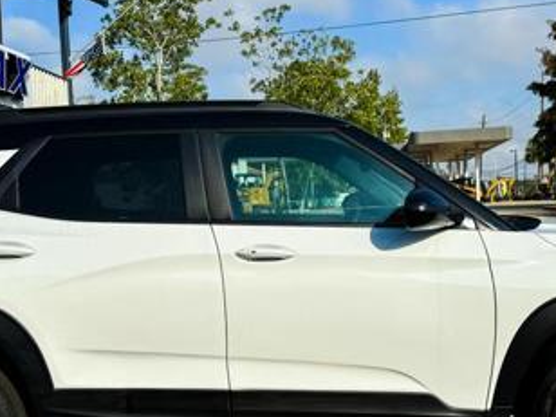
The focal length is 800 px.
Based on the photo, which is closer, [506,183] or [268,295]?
[268,295]

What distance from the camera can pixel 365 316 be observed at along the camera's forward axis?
11.3 ft

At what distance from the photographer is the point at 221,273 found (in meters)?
3.46

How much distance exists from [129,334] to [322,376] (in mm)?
867

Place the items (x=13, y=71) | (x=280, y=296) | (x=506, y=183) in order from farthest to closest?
1. (x=506, y=183)
2. (x=13, y=71)
3. (x=280, y=296)

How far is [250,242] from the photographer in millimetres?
3483

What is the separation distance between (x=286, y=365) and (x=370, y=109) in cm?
2956

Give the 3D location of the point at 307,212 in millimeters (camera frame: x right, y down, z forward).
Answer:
(132, 18, 3590)

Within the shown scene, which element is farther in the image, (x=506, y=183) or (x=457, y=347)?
(x=506, y=183)

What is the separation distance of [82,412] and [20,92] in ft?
37.5

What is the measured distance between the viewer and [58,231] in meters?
3.52

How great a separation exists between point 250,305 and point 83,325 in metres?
0.74

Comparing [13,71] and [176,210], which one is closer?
[176,210]

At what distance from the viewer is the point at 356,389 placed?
3.47m

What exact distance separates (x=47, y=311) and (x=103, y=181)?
64 cm

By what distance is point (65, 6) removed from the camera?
16454mm

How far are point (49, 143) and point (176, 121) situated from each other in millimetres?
598

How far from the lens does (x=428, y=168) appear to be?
3.81 metres

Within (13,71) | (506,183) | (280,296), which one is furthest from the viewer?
(506,183)

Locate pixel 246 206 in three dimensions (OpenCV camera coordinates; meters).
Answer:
(-0.14, -0.01, 3.59)

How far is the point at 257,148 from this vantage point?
3.73 m

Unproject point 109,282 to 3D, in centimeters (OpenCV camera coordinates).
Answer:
(-74, 33, 346)

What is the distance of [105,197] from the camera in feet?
11.9
